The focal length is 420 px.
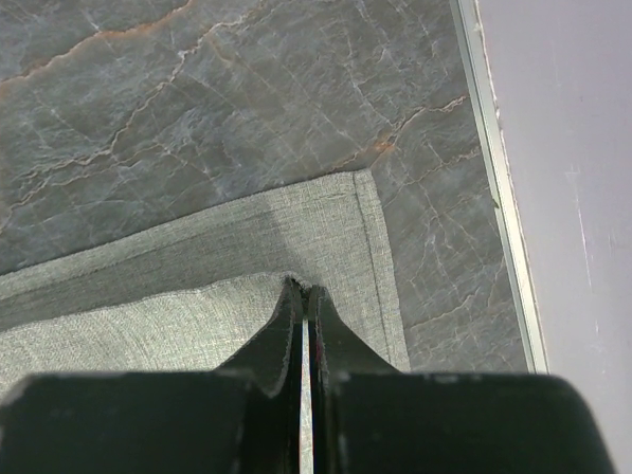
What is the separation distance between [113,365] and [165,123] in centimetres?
10.9

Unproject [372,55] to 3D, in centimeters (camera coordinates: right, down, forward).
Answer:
(2.6, -8.4, 19.1)

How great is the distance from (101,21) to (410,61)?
134 millimetres

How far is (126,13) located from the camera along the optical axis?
0.522ft

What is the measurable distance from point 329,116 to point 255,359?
0.447 ft

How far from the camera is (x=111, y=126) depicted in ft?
0.541

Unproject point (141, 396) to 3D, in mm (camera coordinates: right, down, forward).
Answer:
(-14, 13, 33)

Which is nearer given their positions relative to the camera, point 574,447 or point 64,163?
point 574,447

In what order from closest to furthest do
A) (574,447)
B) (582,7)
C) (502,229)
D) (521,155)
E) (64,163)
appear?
(574,447), (64,163), (582,7), (502,229), (521,155)

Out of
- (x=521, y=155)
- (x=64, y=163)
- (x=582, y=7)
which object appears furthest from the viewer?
(x=521, y=155)

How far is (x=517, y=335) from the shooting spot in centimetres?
25.2

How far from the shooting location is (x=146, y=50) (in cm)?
16.3

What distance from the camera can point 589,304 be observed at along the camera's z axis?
25.9cm

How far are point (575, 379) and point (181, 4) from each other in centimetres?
33.6

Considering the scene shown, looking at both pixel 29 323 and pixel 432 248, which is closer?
pixel 29 323

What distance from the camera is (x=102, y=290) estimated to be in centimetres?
17.6

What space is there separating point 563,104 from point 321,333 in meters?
0.199

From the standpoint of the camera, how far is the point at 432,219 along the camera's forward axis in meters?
0.218

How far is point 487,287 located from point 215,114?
0.174m

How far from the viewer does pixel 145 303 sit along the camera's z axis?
7.11 inches

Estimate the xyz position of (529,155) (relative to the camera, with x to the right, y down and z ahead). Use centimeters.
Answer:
(13.4, -5.1, 25.8)

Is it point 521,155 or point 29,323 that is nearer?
point 29,323

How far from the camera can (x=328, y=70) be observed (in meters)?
0.187
